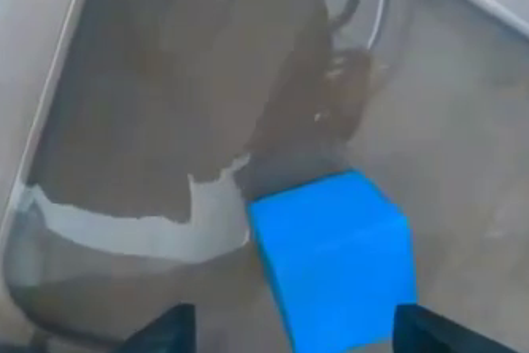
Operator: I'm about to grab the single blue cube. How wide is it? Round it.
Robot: About 3 cm.
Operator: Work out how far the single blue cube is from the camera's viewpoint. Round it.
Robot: About 11 cm.
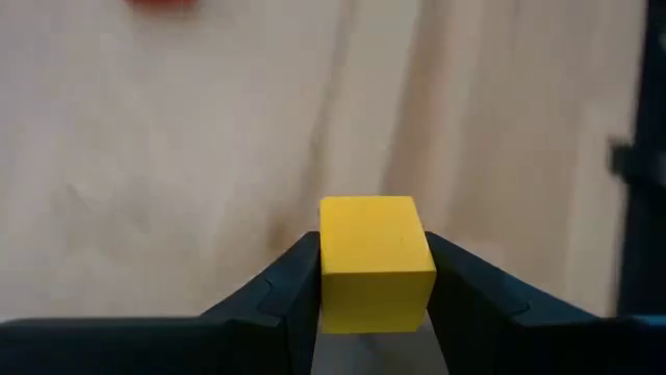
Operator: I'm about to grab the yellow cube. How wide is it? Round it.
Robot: About 3 cm.
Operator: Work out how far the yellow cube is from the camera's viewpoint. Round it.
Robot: About 9 cm.
